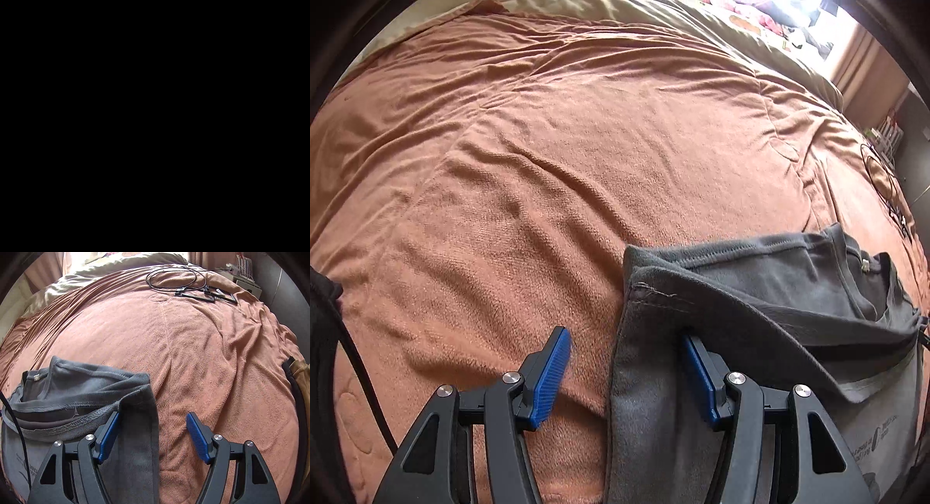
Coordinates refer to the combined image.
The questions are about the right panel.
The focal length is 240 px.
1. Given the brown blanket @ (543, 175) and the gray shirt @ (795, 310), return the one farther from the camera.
brown blanket
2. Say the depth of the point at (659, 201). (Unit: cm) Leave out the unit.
16.4
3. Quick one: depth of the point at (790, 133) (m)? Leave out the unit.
0.274
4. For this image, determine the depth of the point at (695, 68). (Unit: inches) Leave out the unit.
11.2
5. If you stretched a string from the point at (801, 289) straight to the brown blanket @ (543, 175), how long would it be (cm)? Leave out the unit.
21.1
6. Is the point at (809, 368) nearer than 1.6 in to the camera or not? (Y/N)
N
